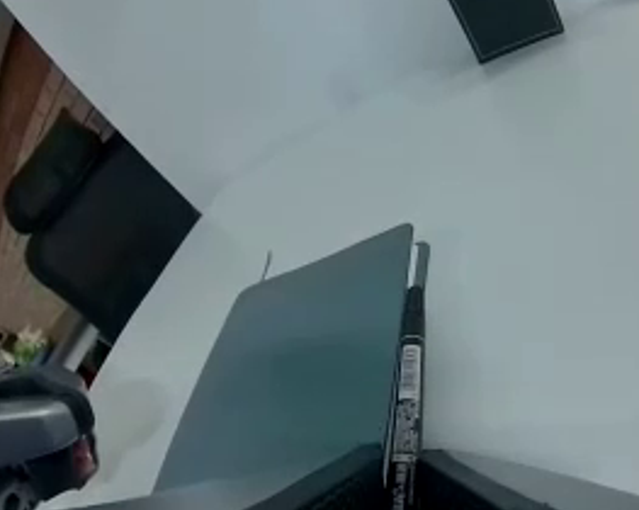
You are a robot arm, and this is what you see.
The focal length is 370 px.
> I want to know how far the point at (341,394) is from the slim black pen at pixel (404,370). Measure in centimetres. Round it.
3cm
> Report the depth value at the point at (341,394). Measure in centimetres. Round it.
14cm
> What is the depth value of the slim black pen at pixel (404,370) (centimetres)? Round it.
13cm
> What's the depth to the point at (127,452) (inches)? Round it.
11in
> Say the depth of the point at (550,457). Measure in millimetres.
82mm
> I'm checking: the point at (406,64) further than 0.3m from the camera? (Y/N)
Y
